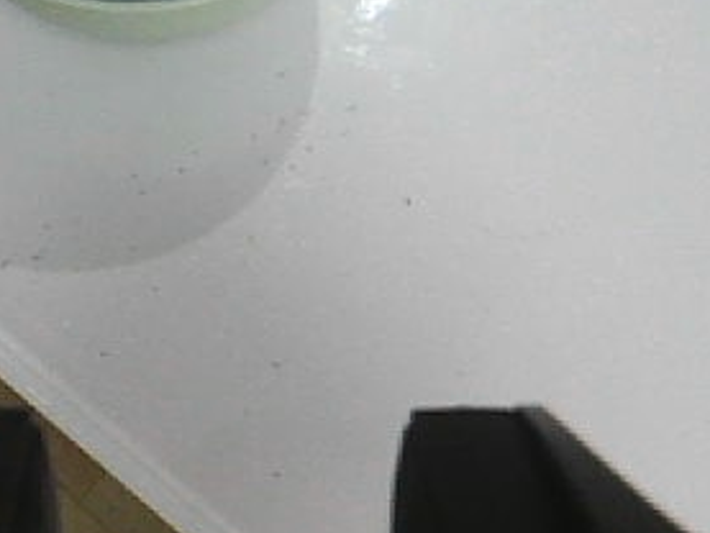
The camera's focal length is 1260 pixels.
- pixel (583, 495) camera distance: 10 centimeters
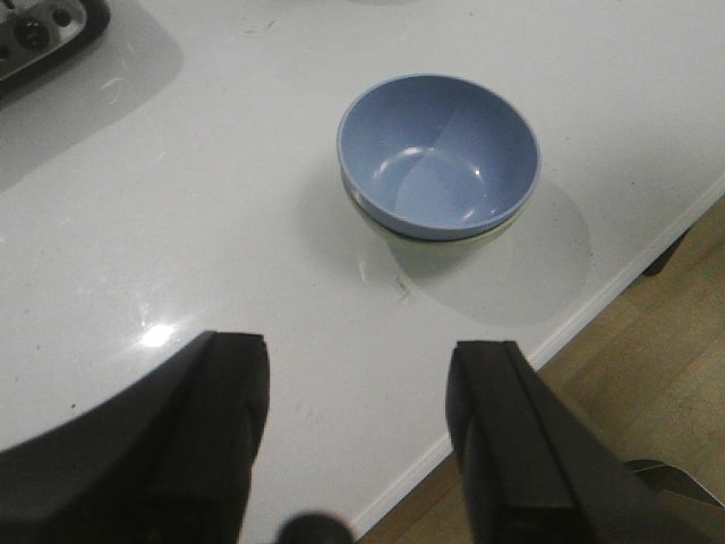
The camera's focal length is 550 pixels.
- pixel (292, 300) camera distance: 40 centimeters
